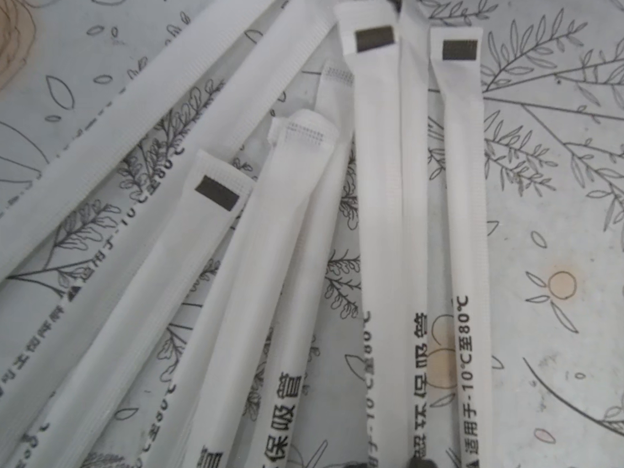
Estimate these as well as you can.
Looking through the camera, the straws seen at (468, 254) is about 0.097 metres away.
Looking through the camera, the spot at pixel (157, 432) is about 0.100 metres away.
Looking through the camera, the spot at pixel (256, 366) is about 0.098 metres away.
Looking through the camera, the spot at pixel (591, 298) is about 0.095 metres away.
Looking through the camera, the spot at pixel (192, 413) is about 0.100 metres away.
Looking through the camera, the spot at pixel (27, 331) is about 0.109 metres away.
